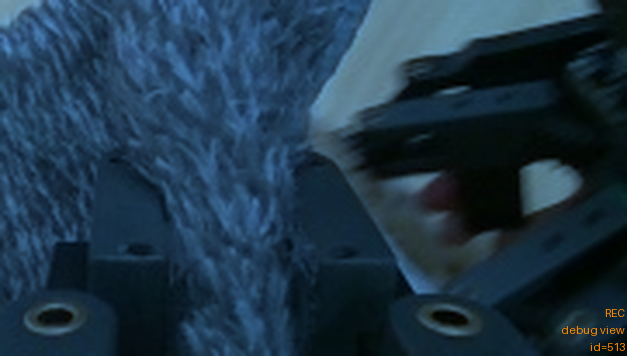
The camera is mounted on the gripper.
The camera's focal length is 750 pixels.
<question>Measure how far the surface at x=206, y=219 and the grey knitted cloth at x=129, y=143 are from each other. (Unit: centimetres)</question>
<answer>approx. 1.8 centimetres</answer>
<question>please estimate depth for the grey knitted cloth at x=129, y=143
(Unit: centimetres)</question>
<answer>approx. 10.1 centimetres</answer>
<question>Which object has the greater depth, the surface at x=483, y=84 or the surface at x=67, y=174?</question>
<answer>the surface at x=483, y=84</answer>
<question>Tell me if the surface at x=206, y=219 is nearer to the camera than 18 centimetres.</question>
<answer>yes</answer>
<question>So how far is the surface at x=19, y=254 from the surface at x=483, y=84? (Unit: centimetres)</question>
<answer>approx. 14.7 centimetres</answer>
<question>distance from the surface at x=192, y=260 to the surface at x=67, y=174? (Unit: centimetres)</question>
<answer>approx. 5.0 centimetres</answer>
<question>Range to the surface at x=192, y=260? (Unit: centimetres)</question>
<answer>approx. 8.9 centimetres</answer>
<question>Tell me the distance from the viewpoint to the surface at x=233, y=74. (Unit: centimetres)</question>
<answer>approx. 10.0 centimetres</answer>
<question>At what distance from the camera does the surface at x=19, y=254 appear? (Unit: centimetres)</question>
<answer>approx. 12.2 centimetres</answer>
